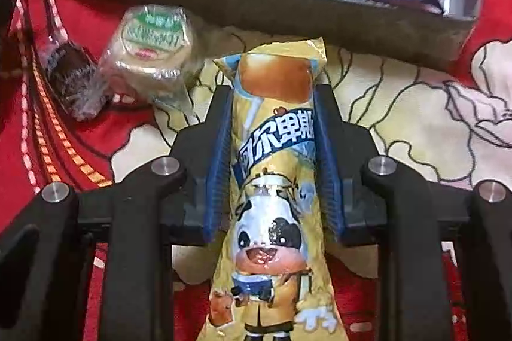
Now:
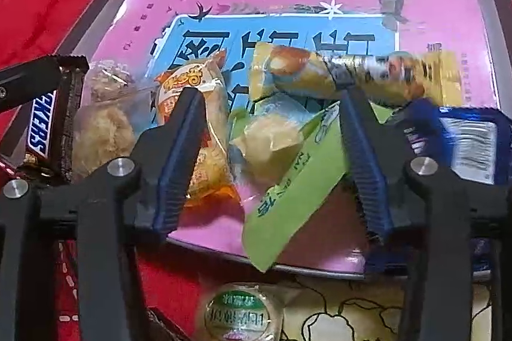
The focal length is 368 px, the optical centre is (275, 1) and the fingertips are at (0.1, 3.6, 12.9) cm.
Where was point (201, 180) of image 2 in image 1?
out of view
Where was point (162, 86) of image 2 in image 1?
out of view
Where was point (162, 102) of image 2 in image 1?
out of view
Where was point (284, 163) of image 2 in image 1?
out of view
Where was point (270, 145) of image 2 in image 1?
out of view
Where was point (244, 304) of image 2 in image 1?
[164, 25]
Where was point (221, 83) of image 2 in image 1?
out of view
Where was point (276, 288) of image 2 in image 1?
[201, 22]
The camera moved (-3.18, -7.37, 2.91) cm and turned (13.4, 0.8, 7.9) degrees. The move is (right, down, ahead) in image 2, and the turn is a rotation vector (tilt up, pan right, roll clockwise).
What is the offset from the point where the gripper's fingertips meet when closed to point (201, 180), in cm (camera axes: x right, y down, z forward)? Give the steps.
In image 1: out of view, so can't triangulate
Depth: about 15.4 cm
Right of the camera: about -3.4 cm
Down from the camera: about 8.3 cm
From the fingertips = (right, down, depth) - fingertips = (-3.4, 8.3, 15.4) - (0.1, 3.6, 12.9) = (-3.5, 4.7, 2.5) cm
Would the fingertips close on that exact spot? no
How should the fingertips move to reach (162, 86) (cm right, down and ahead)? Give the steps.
In image 1: out of view, so can't triangulate
Depth: about 20.3 cm
Right of the camera: about -6.6 cm
Down from the camera: about 4.9 cm
From the fingertips = (right, down, depth) - fingertips = (-6.6, 4.9, 20.3) - (0.1, 3.6, 12.9) = (-6.7, 1.3, 7.4) cm
Would the fingertips close on that exact spot? no
